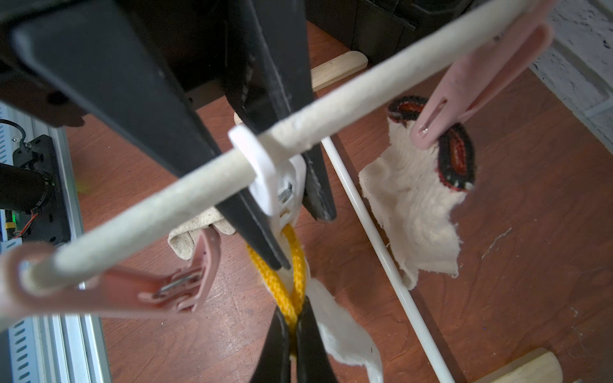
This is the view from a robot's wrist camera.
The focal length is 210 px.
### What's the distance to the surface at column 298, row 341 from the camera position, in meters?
0.071 meters

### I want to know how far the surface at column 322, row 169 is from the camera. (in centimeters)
7.7 centimeters

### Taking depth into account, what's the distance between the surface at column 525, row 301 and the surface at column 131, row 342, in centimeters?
50.0 centimeters

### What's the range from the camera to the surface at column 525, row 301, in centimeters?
24.6 centimeters

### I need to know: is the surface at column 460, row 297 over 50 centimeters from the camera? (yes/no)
no

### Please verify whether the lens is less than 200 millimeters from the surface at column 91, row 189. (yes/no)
no

